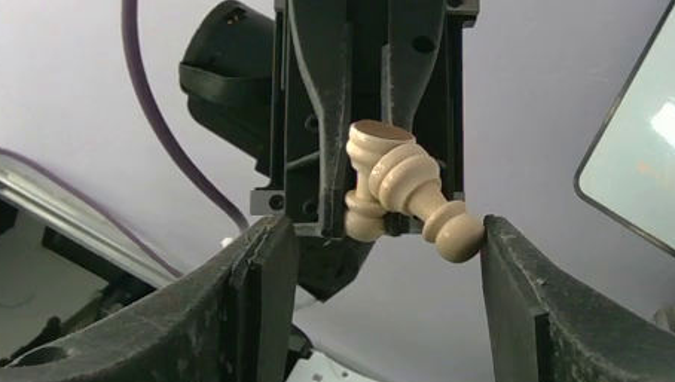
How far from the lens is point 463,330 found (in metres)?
0.81

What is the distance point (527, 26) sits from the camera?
2.073 feet

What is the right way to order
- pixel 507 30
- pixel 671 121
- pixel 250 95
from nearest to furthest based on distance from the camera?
1. pixel 250 95
2. pixel 671 121
3. pixel 507 30

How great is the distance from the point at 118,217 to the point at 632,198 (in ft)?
2.17

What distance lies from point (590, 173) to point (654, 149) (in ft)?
0.21

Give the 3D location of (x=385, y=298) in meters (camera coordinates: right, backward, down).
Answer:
(0.063, -0.823, 0.134)

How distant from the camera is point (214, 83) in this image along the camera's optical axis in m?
0.32

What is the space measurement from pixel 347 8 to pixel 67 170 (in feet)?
2.55

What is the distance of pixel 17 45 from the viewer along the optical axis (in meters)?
0.85

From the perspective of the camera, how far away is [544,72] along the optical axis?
644 millimetres

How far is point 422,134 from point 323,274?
6.62 inches

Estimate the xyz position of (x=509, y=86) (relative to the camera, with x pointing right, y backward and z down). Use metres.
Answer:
(0.182, -0.664, -0.110)

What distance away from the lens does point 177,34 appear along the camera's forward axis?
0.76 metres

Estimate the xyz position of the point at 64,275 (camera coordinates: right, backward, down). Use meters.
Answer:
(-1.201, -3.043, 0.370)

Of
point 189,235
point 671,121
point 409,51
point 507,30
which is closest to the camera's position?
point 409,51

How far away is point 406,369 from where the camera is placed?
0.86m

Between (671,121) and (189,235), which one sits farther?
(189,235)

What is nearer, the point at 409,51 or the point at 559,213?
the point at 409,51

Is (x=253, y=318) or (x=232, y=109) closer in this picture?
(x=253, y=318)

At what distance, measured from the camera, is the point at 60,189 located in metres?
0.92

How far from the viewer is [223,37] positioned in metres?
0.32

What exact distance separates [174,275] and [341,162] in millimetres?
768

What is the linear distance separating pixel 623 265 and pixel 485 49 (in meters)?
0.29
